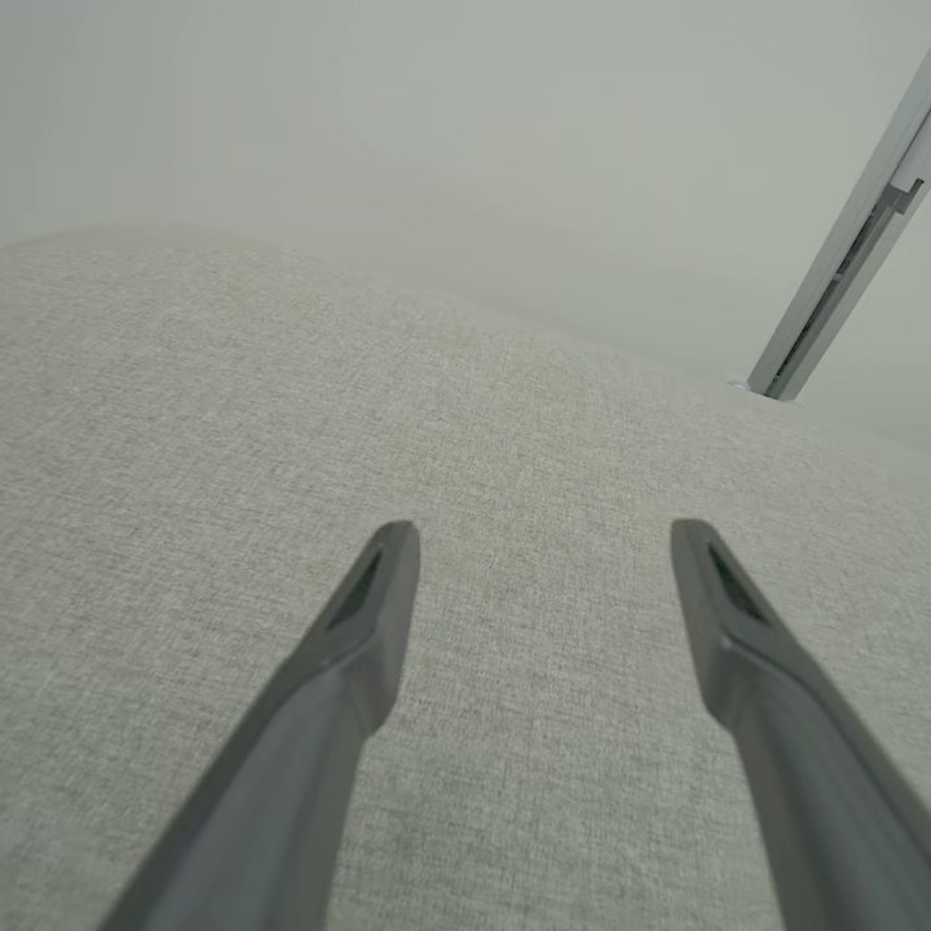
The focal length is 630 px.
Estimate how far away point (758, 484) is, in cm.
31.2
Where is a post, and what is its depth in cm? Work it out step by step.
Position in the image: (873, 206)
Edges: (862, 174), (916, 207)
Size in pixels = √((916 − 862)² + (207 − 174)²) = 63 px
Actual size ≈ 6.8 cm
Distance from the camera = focal length × actual size / size in pixels = 630 × 6.8 / 63 = 68.0 cm
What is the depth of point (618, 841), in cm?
15.6
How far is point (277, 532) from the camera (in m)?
0.198
